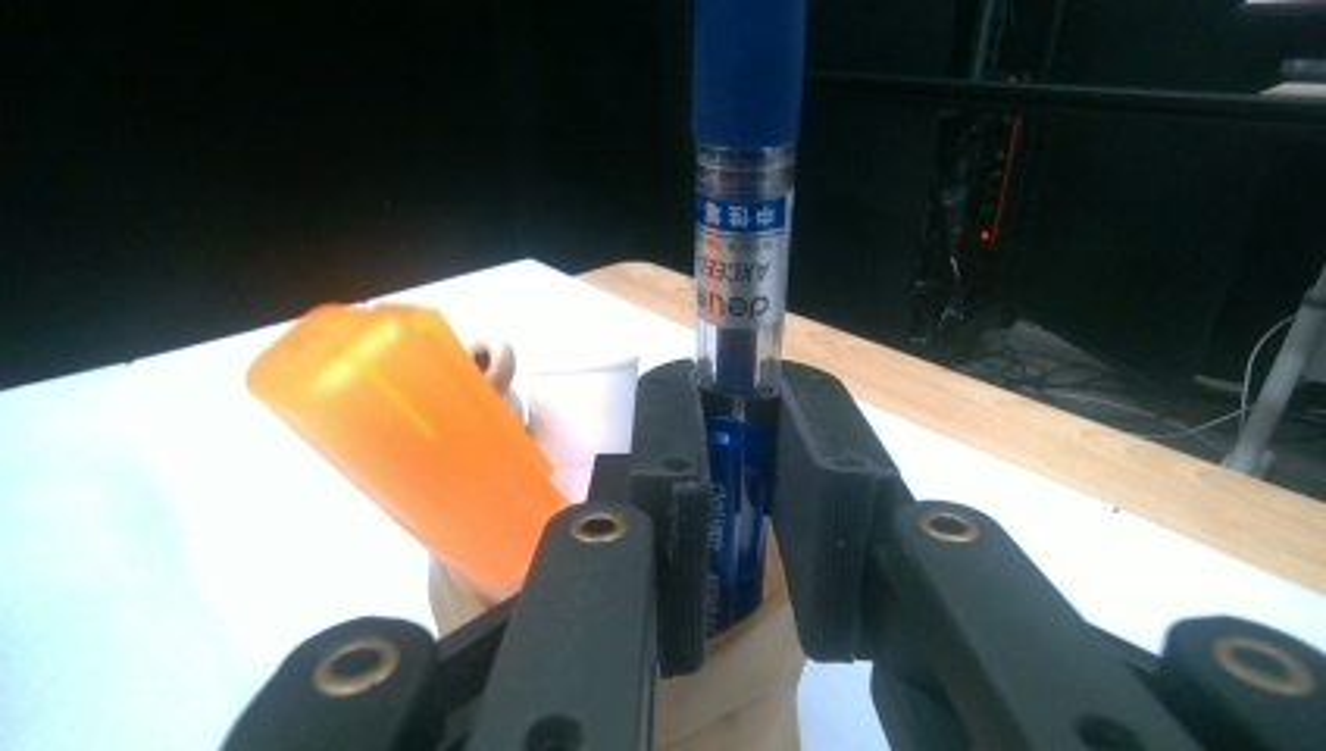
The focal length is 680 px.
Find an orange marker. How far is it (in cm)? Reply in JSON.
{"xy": [370, 383], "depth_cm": 7.2}
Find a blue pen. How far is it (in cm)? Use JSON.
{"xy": [749, 29], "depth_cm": 6.7}
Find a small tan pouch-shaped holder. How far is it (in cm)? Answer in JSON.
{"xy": [723, 708], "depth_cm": 11.0}
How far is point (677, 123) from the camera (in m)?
1.270
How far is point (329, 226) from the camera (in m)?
1.008
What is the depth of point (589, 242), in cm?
130.1
